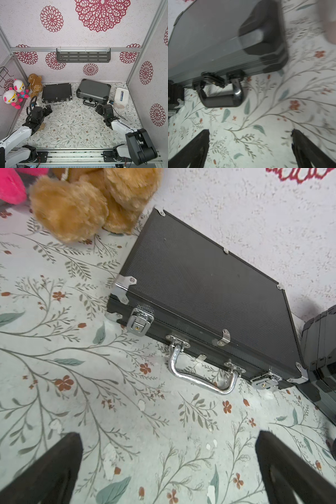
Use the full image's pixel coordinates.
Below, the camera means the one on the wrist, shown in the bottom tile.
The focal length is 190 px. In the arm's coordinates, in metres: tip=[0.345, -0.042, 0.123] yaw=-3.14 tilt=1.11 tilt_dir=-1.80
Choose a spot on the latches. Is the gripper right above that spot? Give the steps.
Latches: at (140, 319)
Where the gripper would land: (123, 454)
Gap right in the image ≈ -0.007 m (measured in the arm's xy plane; from this camera angle, the point appears right of the landing spot)
Gap up in the image ≈ 0.126 m
Image right, in the arm's axes = (cos(yaw), sin(yaw)) = (cos(-3.14), sin(-3.14)) = (-1.000, -0.002)
Image up, in the arm's axes = (-sin(yaw), cos(yaw)) = (0.002, -1.000)
Move = gap right × image right + gap up × image up = -0.007 × (-1.000, -0.002) + 0.126 × (0.002, -1.000) = (0.007, -0.126) m
Goal = tip + move = (0.345, -0.042) + (0.007, -0.126) = (0.352, -0.168) m
Length of the move = √(0.007² + (-0.126)²) = 0.126 m
Lined up (within 0.02 m)? 0.126 ≥ 0.02, so no
